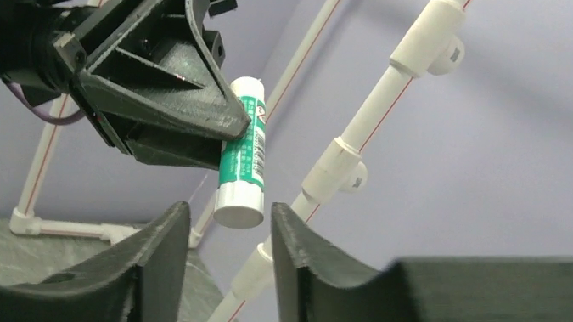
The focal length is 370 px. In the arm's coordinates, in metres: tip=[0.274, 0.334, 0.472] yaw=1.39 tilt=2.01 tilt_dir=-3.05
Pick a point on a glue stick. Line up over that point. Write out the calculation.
Glue stick: pixel (239, 193)
Spot straight below the gripper: (231, 211)
Gap right in the image ≈ -0.002 m
Gap up in the image ≈ -0.002 m
Image right, in the arm's axes = (cos(yaw), sin(yaw)) = (cos(1.39), sin(1.39)) = (0.180, 0.984)
Image up, in the arm's axes = (-sin(yaw), cos(yaw)) = (-0.984, 0.180)
Move = gap right × image right + gap up × image up = -0.002 × (0.180, 0.984) + (-0.002) × (-0.984, 0.180) = (0.002, -0.002) m
New position = tip + move = (0.274, 0.334) + (0.002, -0.002) = (0.276, 0.332) m
Distance to move = √(0.002² + (-0.002)²) = 0.003 m
Already lined up (within 0.02 m)? 0.003 < 0.02, so yes
